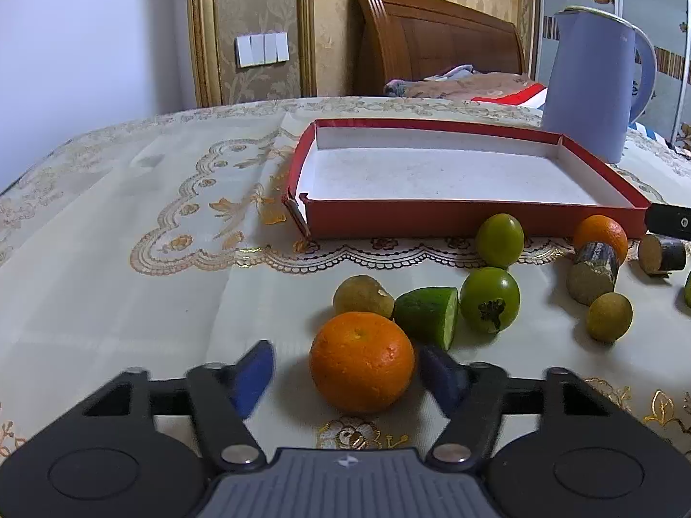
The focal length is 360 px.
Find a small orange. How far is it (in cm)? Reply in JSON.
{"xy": [362, 357], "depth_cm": 13.2}
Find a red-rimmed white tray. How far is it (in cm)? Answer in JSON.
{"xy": [362, 179], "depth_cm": 32.7}
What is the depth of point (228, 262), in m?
0.228
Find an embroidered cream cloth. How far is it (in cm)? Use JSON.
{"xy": [148, 246], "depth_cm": 24.4}
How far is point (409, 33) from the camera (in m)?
1.206
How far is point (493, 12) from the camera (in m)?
1.841
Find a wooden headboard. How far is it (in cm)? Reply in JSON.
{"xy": [416, 35], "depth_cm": 124.3}
